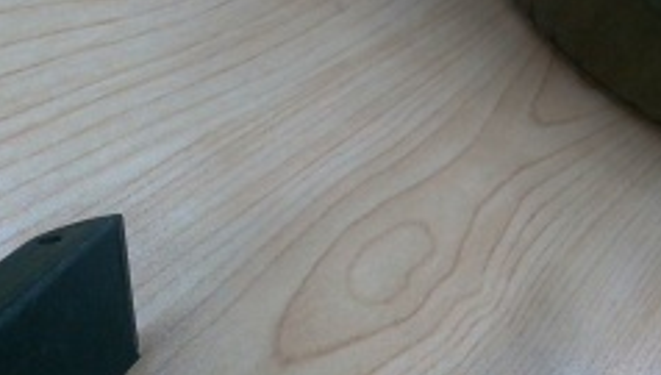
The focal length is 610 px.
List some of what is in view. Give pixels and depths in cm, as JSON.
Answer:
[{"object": "bare counter", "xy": [329, 168], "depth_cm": 13.5}]

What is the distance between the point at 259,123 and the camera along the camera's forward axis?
0.453 ft

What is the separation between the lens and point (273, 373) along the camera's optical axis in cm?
10.5

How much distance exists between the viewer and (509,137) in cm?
15.6

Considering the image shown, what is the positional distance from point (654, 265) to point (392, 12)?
9.7 cm

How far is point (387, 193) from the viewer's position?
13.5 centimetres

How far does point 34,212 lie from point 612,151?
0.142 metres

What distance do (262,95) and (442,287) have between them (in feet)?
0.199

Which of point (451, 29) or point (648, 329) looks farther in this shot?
point (451, 29)

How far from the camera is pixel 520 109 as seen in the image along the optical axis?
163 mm

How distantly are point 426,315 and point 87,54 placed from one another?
9.3 cm

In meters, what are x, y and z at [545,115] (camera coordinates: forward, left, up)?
(0.165, -0.059, 0.020)

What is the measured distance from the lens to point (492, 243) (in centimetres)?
13.4

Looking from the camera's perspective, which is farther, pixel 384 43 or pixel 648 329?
pixel 384 43

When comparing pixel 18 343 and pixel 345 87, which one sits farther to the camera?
pixel 345 87

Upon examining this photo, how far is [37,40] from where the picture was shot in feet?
0.449

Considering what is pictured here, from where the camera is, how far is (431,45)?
16.9cm

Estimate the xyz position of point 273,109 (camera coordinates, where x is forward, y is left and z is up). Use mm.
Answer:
(141, 13, 18)
